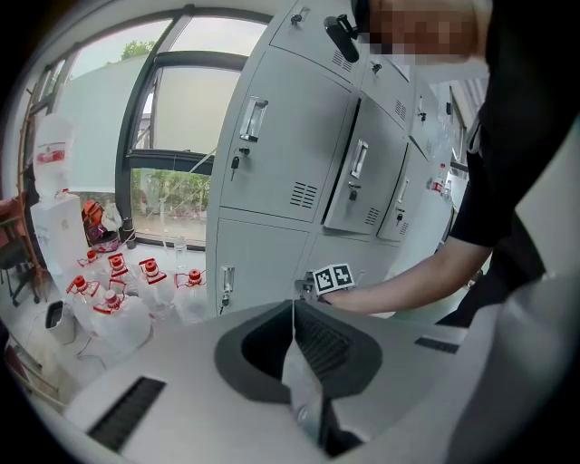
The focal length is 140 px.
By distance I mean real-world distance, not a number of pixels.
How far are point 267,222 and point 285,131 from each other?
0.238 meters

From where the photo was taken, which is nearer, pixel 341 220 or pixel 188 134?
pixel 341 220

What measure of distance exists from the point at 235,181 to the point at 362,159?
36.0 cm

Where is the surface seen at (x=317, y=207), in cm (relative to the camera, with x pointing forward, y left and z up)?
(39.8, -7.8, 7.0)

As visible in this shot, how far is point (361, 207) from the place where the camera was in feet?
1.409

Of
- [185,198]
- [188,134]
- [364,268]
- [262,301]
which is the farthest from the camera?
[185,198]

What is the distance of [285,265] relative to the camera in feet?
1.452

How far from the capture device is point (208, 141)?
0.757 meters

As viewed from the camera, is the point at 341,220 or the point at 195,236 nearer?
the point at 341,220

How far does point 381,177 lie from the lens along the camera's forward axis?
41.5cm

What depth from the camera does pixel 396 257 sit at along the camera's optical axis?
0.685m

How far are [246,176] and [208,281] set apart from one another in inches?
13.07

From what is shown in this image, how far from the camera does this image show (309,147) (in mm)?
323

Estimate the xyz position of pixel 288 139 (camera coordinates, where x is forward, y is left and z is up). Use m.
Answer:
(0.300, 0.007, 0.229)

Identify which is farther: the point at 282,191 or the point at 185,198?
the point at 185,198

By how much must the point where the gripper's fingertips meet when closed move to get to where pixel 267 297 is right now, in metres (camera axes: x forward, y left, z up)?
(0.364, 0.095, -0.192)

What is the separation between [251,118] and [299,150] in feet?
0.462

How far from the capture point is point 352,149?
1.090 feet

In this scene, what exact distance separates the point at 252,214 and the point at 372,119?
46.2 cm

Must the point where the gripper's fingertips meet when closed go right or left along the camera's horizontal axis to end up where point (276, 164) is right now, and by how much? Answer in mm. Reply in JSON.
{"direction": "left", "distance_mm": 44}

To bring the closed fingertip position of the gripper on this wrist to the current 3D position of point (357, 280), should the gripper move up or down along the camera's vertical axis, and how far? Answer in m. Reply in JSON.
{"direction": "down", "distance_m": 0.190}

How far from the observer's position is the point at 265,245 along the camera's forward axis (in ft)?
1.286

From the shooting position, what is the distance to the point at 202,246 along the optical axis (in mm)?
955

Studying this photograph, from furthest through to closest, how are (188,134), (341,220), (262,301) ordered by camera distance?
(188,134) → (262,301) → (341,220)

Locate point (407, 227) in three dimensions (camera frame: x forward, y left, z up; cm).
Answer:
(59.9, -61.4, 1.9)

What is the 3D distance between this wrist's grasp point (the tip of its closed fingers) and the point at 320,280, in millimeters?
275

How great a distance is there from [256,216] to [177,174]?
0.944 metres
